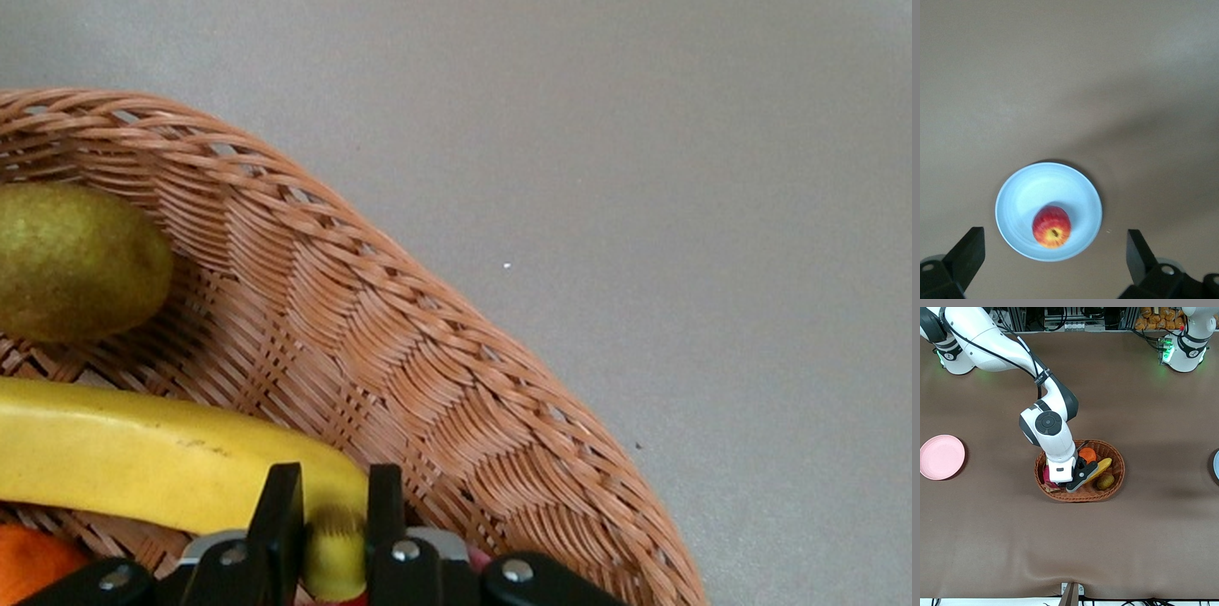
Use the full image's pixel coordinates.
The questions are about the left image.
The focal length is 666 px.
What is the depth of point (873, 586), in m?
0.239
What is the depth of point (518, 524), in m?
0.221
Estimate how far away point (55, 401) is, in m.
0.189
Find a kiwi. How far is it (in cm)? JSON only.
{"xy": [51, 262], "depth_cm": 19.2}
